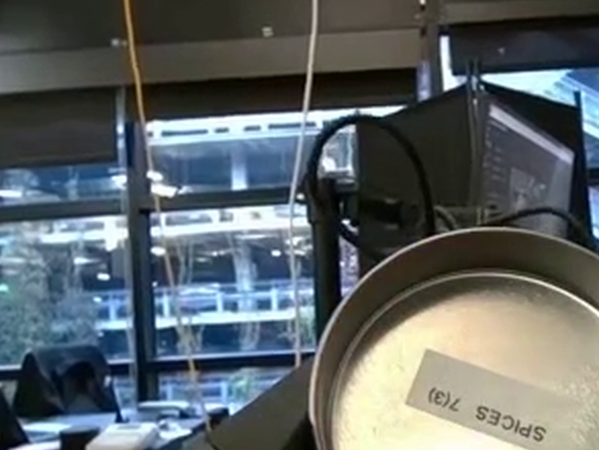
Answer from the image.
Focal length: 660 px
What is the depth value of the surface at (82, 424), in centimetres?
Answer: The camera is 220.6 cm from the surface at (82, 424).
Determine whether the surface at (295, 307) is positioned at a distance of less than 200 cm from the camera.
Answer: No.
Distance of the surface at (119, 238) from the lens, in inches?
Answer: That's 134.7 in.
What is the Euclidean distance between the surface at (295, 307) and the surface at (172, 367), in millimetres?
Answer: 677 mm or so.
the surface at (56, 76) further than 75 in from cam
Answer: Yes.
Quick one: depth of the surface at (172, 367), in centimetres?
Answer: I'd estimate 340.7 cm.
